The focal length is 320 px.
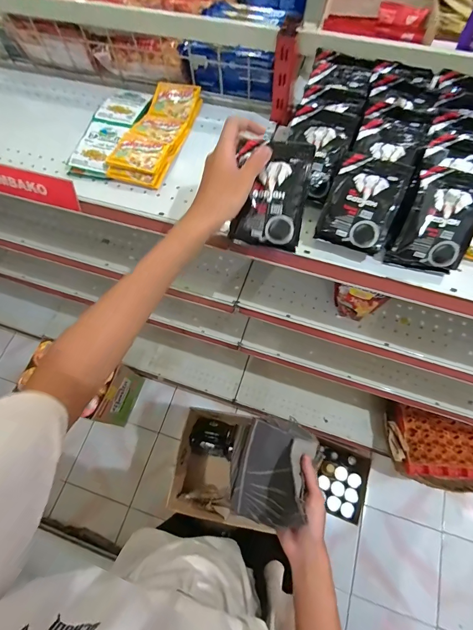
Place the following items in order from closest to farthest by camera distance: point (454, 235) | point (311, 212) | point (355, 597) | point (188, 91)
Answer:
point (454, 235)
point (311, 212)
point (188, 91)
point (355, 597)

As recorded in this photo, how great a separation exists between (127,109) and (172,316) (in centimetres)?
51.4

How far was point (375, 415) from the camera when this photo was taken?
3.902 ft

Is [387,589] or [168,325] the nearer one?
[168,325]

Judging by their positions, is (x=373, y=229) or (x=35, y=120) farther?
(x=35, y=120)

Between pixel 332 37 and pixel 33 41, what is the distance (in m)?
0.60

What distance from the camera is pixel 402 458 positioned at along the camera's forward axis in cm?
106.6

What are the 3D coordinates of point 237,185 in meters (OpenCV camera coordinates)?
(0.001, -0.146, 0.366)

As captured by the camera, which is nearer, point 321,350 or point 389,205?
point 389,205

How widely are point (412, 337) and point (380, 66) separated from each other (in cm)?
48.3

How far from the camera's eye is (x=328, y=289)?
70.7cm

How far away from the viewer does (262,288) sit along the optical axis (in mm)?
731

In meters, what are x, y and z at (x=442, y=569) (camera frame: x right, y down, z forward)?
(0.762, 0.942, 1.198)

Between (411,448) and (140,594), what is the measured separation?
1.00 metres

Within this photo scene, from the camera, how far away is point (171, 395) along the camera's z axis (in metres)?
1.46

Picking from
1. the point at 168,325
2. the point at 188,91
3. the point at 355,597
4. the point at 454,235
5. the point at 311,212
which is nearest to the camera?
the point at 454,235

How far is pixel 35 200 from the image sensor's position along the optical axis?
58.9cm

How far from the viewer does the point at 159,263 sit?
1.174 ft

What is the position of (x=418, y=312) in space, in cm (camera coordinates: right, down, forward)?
(39.2, -0.5, 69.7)

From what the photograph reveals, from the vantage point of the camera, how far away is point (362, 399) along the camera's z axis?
123.3cm

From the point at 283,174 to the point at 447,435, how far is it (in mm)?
1102

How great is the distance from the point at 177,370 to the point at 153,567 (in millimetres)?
911

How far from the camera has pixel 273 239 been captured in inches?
16.33
